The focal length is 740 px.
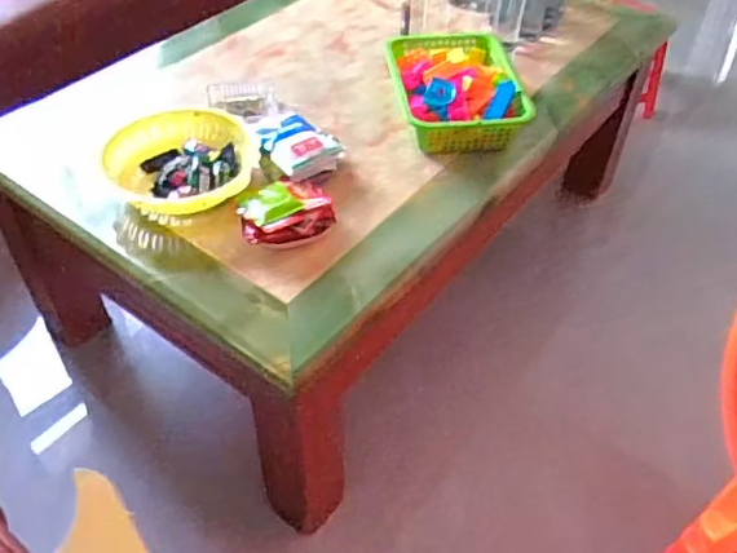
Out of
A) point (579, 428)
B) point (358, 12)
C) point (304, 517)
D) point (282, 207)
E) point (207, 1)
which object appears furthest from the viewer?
point (207, 1)

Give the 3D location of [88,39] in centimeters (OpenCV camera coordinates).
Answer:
(-67.7, -57.3, 177.8)

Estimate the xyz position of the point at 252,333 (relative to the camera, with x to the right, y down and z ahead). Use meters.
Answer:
(-0.153, 0.076, 0.971)

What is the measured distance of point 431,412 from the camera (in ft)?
4.374

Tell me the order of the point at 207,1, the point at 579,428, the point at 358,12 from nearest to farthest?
the point at 579,428, the point at 358,12, the point at 207,1

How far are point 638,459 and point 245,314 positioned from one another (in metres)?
0.790

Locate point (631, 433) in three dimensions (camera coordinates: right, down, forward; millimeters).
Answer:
(491, 293, 1373)

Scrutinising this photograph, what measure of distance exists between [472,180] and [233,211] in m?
0.389

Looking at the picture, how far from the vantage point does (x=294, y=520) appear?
49.46 inches

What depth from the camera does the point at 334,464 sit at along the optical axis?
116.4 centimetres

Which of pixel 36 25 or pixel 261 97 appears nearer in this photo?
pixel 261 97

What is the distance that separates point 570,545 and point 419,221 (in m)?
0.698

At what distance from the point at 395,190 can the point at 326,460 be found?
1.439ft

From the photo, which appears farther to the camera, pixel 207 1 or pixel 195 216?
pixel 207 1

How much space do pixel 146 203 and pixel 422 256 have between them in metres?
0.440

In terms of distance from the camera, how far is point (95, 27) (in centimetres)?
176.3

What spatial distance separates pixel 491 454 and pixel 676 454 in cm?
34.5

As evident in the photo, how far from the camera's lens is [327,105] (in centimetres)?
132.5

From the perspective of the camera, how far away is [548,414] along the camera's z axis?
144.3cm

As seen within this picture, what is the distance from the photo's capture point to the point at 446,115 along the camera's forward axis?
121.2 centimetres

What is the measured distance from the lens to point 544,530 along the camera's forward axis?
1.393 meters

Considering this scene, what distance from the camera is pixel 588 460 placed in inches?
54.10

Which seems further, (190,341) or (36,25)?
(36,25)
